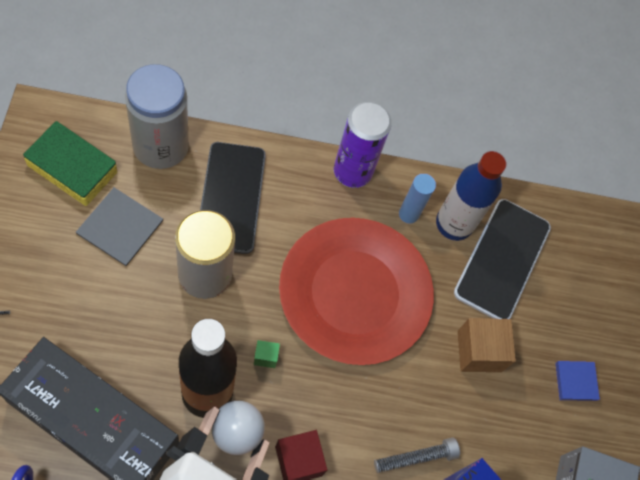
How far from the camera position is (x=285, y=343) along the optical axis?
1.049 metres

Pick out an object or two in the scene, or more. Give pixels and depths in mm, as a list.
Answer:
- jar (157,116): 1003 mm
- phone (502,260): 1120 mm

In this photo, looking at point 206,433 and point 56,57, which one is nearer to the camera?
point 206,433

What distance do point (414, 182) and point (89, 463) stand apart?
1.628ft

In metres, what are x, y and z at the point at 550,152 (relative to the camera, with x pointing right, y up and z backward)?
(0.616, 0.234, -2.315)

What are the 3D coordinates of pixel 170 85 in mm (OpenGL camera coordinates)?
(-174, 180, -1011)

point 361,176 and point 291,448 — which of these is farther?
point 361,176

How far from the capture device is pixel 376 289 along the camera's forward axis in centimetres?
108.7

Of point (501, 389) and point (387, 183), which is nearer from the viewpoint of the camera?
point (501, 389)

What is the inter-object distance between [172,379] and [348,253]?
0.270 metres

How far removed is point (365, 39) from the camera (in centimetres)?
238.7

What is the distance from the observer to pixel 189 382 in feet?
2.870

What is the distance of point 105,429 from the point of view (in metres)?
0.923

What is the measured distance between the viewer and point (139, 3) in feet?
7.683

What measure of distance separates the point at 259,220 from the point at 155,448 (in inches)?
12.80

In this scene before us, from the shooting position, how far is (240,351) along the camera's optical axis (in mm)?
1039

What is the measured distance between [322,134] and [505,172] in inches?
19.30

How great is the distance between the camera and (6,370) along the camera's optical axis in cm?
99.6
